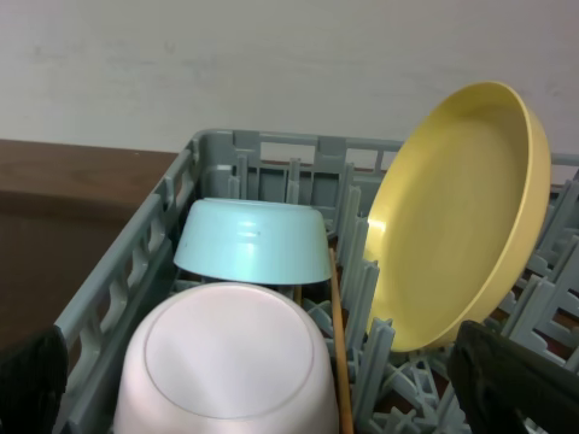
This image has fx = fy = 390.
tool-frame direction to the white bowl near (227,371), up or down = Down.
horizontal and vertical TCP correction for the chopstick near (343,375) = Right: 6.0 cm, down: 13.5 cm.
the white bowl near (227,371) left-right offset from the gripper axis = Left: 1.1 cm.
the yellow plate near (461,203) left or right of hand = Right.
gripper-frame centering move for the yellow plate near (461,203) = Right: 14.1 cm, down: 3.1 cm.
